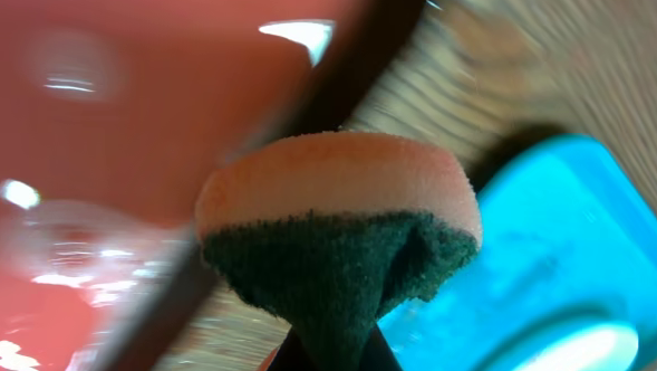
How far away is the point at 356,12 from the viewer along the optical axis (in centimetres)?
12.5

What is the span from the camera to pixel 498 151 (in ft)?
0.608

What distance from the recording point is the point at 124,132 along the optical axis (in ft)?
0.395

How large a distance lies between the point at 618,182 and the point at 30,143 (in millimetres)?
278

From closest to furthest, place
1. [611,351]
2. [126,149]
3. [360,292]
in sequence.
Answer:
[360,292] → [126,149] → [611,351]

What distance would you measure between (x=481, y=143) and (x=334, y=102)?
0.084 m

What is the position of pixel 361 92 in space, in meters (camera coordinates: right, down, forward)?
(0.013, -0.037, 0.144)

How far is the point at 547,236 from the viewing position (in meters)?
0.232

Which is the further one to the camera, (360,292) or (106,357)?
(106,357)

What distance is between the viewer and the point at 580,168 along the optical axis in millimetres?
201

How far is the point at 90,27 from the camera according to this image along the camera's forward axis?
0.339 feet

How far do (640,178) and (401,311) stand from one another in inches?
7.26

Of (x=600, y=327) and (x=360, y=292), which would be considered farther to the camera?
(x=600, y=327)

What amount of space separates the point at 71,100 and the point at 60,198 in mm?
36

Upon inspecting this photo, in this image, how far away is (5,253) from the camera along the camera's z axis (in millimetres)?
129

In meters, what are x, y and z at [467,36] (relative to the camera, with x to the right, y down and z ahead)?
(0.057, -0.061, 0.147)

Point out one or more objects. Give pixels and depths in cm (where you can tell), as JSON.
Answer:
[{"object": "sponge", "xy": [338, 213]}, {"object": "tray", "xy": [566, 247], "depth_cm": 24.6}]

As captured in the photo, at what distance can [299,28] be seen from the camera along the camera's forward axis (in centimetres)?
12.0
